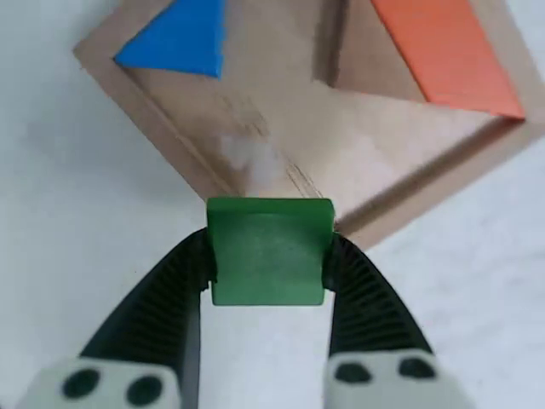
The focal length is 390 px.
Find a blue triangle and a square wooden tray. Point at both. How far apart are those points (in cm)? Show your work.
Blue triangle: at (179, 37), depth ≈ 14.3 cm
Square wooden tray: at (255, 146), depth ≈ 16.0 cm
Offset across the image ≈ 4.6 cm
Depth offset = 16.0 - 14.3 = 1.7 cm
Total distance = √(offset across the image² + depth offset²) = √(4.6² + 1.7²) = 4.9 cm
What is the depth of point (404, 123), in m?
0.159
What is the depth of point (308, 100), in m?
0.155
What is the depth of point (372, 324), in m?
0.092
